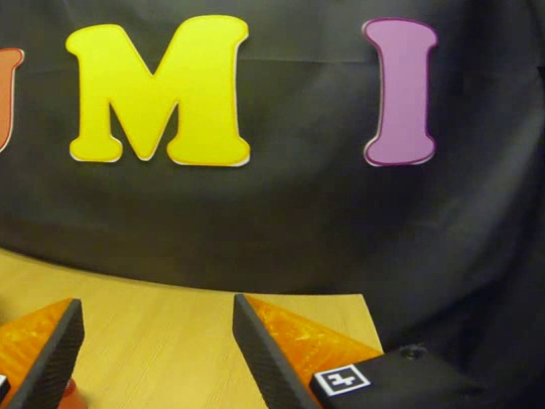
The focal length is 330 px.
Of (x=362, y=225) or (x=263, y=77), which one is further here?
(x=362, y=225)

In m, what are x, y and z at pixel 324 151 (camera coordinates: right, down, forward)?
(0.097, -0.102, 0.569)

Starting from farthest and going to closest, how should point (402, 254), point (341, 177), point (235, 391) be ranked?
point (402, 254), point (341, 177), point (235, 391)

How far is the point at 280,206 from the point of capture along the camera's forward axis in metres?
0.61

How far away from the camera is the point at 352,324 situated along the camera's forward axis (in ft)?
2.11

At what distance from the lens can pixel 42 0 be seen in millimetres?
434

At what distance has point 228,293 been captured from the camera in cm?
72.3

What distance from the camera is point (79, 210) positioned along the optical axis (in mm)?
596

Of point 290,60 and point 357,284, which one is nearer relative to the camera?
point 290,60

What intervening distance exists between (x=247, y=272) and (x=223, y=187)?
22.8 cm

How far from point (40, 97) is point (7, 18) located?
0.873 ft

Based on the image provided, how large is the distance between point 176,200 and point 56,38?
465 millimetres

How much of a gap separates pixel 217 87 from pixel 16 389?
1.808 feet

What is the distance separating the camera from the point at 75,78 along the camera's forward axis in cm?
49.7

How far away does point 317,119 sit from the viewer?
1.802 feet

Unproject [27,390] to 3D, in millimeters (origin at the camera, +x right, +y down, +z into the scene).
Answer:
(-62, 67, 60)

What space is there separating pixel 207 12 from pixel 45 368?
2.005 feet

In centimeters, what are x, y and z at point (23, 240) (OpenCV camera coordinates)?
(-60.5, 12.7, 63.2)

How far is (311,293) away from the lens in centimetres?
72.7

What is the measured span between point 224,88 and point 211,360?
1.781 ft

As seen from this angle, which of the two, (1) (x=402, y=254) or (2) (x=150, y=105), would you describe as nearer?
(2) (x=150, y=105)

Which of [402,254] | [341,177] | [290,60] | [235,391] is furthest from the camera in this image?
[402,254]

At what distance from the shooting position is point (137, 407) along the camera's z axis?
1.220 feet
